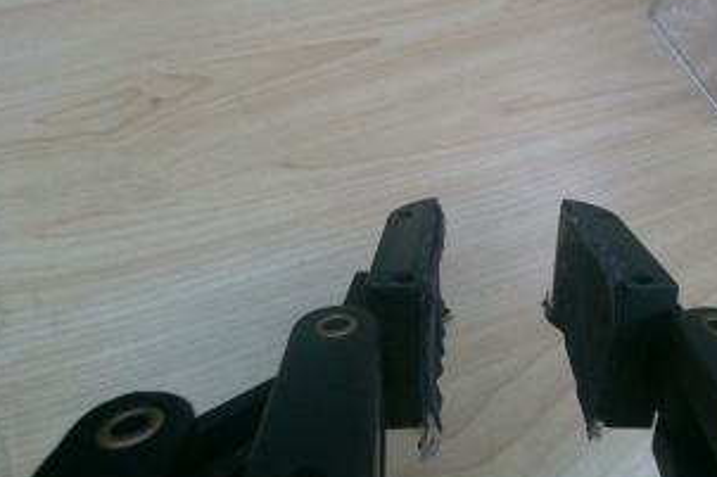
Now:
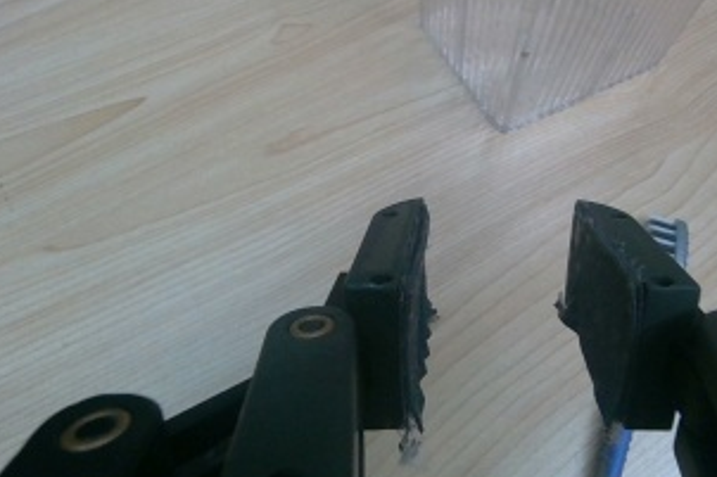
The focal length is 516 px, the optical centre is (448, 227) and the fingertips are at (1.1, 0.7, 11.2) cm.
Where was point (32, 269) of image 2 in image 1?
[270, 182]
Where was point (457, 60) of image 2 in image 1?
[691, 55]
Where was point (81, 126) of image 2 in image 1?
[320, 55]
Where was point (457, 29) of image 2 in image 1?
[696, 28]
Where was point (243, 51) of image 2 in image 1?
[475, 11]
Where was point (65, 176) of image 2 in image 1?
[303, 99]
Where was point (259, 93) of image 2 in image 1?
[493, 53]
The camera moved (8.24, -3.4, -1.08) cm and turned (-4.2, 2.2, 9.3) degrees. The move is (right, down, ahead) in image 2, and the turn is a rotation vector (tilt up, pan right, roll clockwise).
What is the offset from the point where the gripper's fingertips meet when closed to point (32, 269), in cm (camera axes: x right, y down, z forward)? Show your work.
In image 1: (270, 182)
Lens distortion: small
Without the rotation = (270, 182) rotated by (4.2, -2.2, -9.3) degrees = (238, 175)
Parallax in x = 238 - 32 = 206 px
Pixels from centre = 238 - 448 = -210 px
Depth = (focal length · move right - pixels from centre · move ahead) / parallax = (516 · 8.24 - (-210) · (-1.08)) / 206 = (4251.84 - 226.8) / 206 = 4025.04 / 206 = 19.5 cm
Right of the camera ≈ -15.9 cm
Down from the camera ≈ 1.6 cm
From the fingertips = (right, down, depth) - fingertips = (-15.9, 1.6, 19.5) - (1.1, 0.7, 11.2) = (-17.0, 0.9, 8.3) cm
Is that point where the fingertips would close? no
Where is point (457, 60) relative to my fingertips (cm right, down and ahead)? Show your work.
In image 1: (691, 55)
Lens distortion: small
Without the rotation = (691, 55) rotated by (4.2, -2.2, -9.3) degrees = (640, -21)
Parallax in x = 640 - 457 = 183 px
Pixels from centre = 640 - 448 = 192 px
Depth = (focal length · move right - pixels from centre · move ahead) / parallax = (516 · 8.24 - 192 · (-1.08)) / 183 = (4251.84 - (-207.36)) / 183 = 4459.2 / 183 = 24.4 cm
Right of the camera = (x - centre x) · depth / focal length = (457 - 448) · 24.4 / 516 = 0.4 cm
Down from the camera = (y - centre y) · depth / focal length = (60 - 227) · 24.4 / 516 = -7.9 cm
From the fingertips = (right, down, depth) - fingertips = (0.4, -7.9, 24.4) - (1.1, 0.7, 11.2) = (-0.7, -8.6, 13.2) cm
Is that point where the fingertips would close? no
